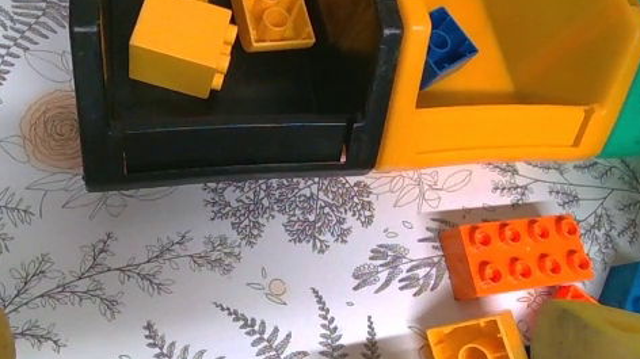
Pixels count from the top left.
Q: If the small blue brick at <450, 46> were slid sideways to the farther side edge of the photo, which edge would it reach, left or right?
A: left
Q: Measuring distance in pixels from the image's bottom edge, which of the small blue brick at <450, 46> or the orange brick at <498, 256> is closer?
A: the orange brick
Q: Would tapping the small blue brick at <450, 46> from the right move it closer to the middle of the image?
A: yes
